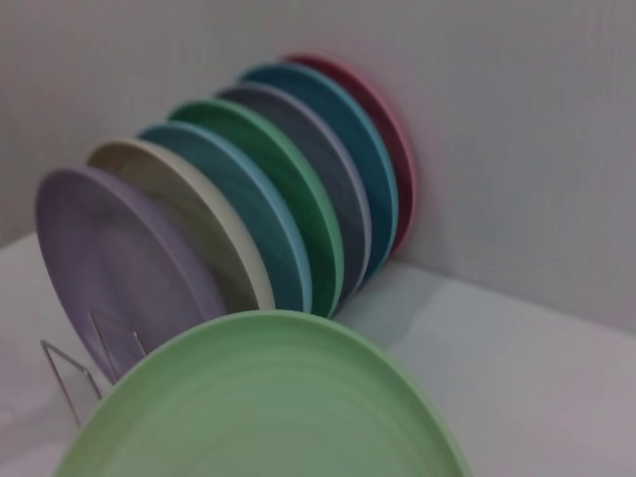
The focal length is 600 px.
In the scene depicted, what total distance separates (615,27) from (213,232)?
25.7cm

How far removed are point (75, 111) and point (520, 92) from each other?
22.98 inches

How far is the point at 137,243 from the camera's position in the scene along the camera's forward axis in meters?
0.390

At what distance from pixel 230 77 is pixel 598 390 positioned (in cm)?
39.6

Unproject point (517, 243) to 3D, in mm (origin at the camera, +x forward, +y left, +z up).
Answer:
(450, -143, -3)

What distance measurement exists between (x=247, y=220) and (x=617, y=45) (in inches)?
9.43

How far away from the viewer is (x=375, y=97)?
446mm

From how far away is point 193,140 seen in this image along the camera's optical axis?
0.389 metres

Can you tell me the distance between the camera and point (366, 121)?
1.404 feet

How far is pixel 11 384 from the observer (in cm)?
53.6

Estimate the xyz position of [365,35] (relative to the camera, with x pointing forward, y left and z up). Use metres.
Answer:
(0.442, -0.030, 0.150)

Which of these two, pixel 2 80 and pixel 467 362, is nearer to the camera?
pixel 467 362

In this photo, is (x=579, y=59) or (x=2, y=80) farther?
(x=2, y=80)

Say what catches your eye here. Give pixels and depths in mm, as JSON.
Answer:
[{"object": "lilac plate", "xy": [110, 258], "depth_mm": 423}]

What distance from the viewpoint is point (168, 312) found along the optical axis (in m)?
0.407

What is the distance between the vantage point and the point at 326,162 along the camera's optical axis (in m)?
0.417

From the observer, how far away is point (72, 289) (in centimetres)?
45.9

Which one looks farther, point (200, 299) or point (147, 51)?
point (147, 51)
